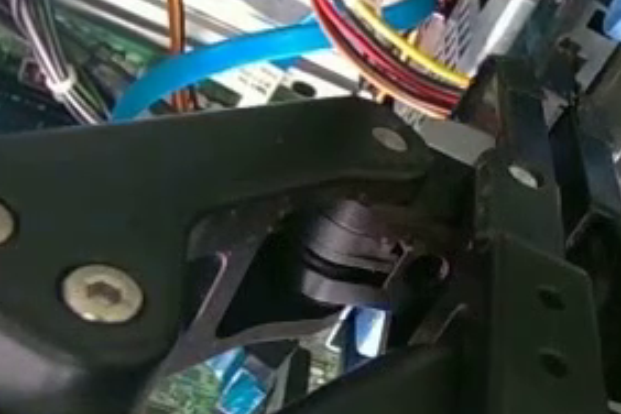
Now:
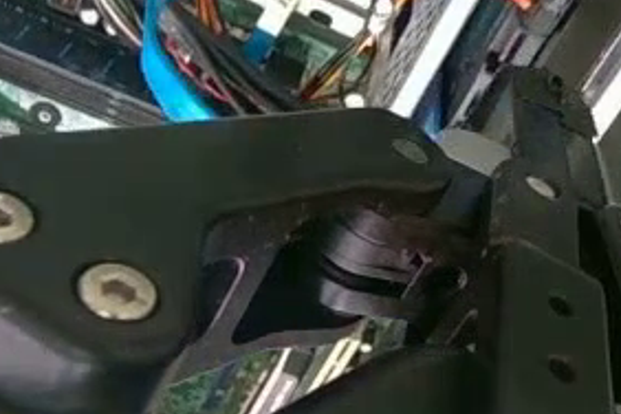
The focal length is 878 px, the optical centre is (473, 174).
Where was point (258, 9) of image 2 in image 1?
[236, 95]
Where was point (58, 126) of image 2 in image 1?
hidden
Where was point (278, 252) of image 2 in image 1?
on the gripper
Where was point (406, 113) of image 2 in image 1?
hidden
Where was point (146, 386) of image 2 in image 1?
on the gripper
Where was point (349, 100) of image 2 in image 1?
hidden
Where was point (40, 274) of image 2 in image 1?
on the gripper
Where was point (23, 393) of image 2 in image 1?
on the gripper
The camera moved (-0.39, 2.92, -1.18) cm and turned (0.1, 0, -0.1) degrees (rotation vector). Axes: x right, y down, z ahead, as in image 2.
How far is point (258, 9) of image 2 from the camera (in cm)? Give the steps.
Same point in image 1: (236, 95)
Lens distortion: small
With the camera's turn undone = (236, 95) rotated by (-0.1, 0, 0.1) degrees = (236, 96)
Disparity in y = 96 - 9 = 87 px
Pixels from centre = 96 - 174 = -78 px
Depth = (focal length · move down - pixels from centre · move ahead) / disparity = (878 · 2.92 - (-78) · (-1.18)) / 87 = (2563.76 - 92.04) / 87 = 2471.72 / 87 = 28.4 cm
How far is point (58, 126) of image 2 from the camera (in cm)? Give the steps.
Same point in image 1: hidden, so can't triangulate
Depth by eye ≈ 35.2 cm
